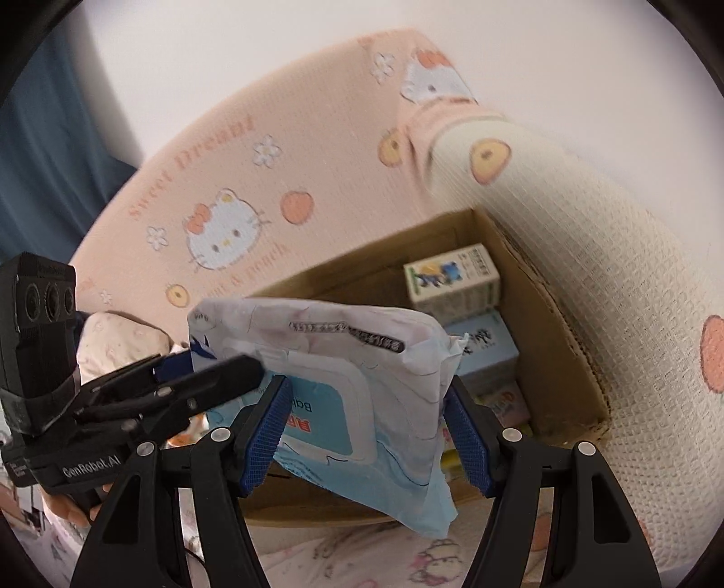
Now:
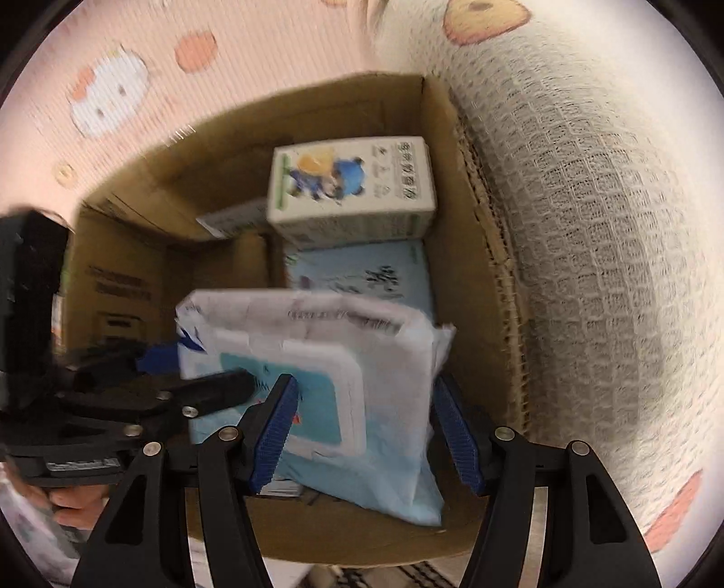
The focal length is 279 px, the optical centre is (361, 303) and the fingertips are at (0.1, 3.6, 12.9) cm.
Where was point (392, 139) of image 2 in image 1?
[467, 248]
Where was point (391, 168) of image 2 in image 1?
[471, 263]
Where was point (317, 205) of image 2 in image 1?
[438, 289]
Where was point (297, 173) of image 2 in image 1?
[422, 276]
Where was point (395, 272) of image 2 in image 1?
[487, 331]
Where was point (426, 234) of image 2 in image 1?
[499, 301]
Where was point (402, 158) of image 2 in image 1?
[475, 257]
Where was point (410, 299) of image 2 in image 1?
[500, 347]
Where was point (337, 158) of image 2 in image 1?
[441, 264]
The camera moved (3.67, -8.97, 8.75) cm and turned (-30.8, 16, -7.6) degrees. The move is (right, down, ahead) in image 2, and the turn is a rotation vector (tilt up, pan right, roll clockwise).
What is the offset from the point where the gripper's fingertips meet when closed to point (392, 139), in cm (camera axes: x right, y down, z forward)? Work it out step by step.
Match in image 1: (467, 248)
Lens distortion: too large to triangulate
Depth by eye ~ 14.4 cm
Right of the camera ~ 1.9 cm
Down from the camera ~ -9.7 cm
Offset = (right, down, depth) - fingertips = (1.9, -9.7, 14.4) - (0.1, 3.6, 12.9) = (1.8, -13.3, 1.5) cm
Is that point where the fingertips would close? no
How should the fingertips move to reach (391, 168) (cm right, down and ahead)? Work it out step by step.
Match in image 1: (471, 263)
Lens distortion: too large to triangulate
Depth by eye ~ 14.1 cm
Right of the camera ~ 1.7 cm
Down from the camera ~ -7.5 cm
Offset = (right, down, depth) - fingertips = (1.7, -7.5, 14.1) - (0.1, 3.6, 12.9) = (1.6, -11.1, 1.2) cm
Is that point where the fingertips would close? no
